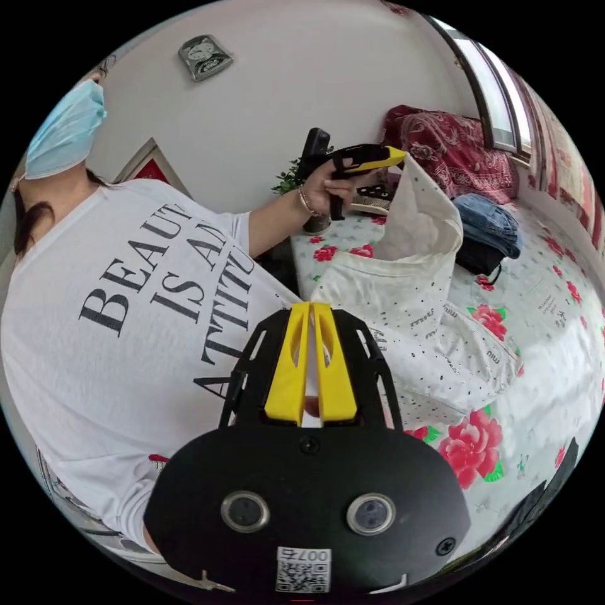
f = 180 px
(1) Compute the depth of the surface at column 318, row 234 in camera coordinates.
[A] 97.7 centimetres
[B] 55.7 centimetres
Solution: A
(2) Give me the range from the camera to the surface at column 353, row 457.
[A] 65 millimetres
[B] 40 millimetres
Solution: B
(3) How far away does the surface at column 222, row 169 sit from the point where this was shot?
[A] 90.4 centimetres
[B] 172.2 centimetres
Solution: A
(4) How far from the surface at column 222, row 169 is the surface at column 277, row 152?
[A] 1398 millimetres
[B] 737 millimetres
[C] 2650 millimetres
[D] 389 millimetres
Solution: D
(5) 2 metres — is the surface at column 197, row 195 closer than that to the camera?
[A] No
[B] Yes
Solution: B
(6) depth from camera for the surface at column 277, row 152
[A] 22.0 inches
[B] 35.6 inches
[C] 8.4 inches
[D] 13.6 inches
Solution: B
